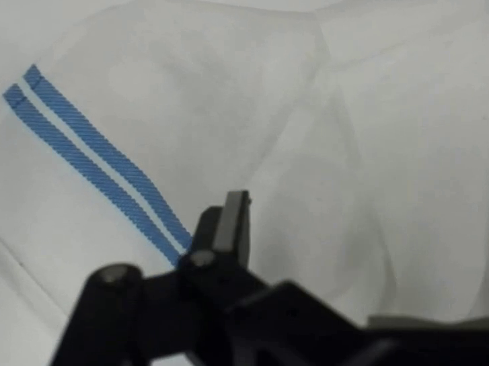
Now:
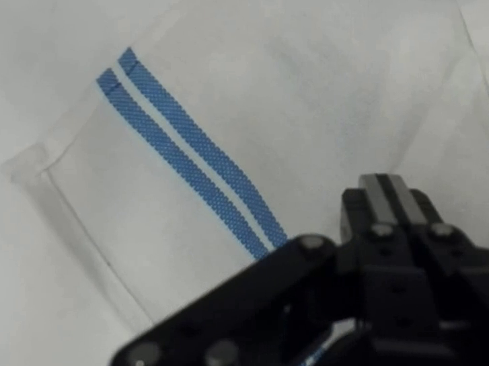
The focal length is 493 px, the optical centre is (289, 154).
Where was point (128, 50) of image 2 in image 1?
[33, 66]
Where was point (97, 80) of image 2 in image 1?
[4, 95]
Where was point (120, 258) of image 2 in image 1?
[32, 257]
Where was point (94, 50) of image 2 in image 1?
[0, 67]
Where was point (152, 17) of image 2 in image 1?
[56, 36]
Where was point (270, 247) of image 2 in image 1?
[169, 238]
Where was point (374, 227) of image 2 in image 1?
on the gripper
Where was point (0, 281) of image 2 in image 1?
out of view
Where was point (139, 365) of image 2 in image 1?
on the gripper
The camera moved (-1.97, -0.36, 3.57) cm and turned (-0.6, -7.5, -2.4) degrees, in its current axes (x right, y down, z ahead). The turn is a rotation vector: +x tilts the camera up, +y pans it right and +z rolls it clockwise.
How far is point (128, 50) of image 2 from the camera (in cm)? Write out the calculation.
In image 1: (33, 66)
Lens distortion: small
With the camera's turn undone = (33, 66) rotated by (0.6, 7.5, 2.4) degrees = (113, 57)
Shift in x = 113 - 128 = -15 px
Pixels from centre = 113 - 289 = -176 px
Depth = (focal length * move right - pixels from centre * move ahead) / shift = (493 * (-1.97) - (-176) * 3.57) / (-15) = (-971.21 - (-628.32)) / (-15) = -342.89 / (-15) = 22.9 cm
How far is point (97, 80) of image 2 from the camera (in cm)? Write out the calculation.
In image 1: (4, 95)
Lens distortion: small
With the camera's turn undone = (4, 95) rotated by (0.6, 7.5, 2.4) degrees = (87, 84)
Shift in x = 87 - 97 = -10 px
Pixels from centre = 87 - 289 = -202 px
Depth = (focal length * move right - pixels from centre * move ahead) / shift = (493 * (-1.97) - (-202) * 3.57) / (-10) = (-971.21 - (-721.14)) / (-10) = -250.07 / (-10) = 25.0 cm
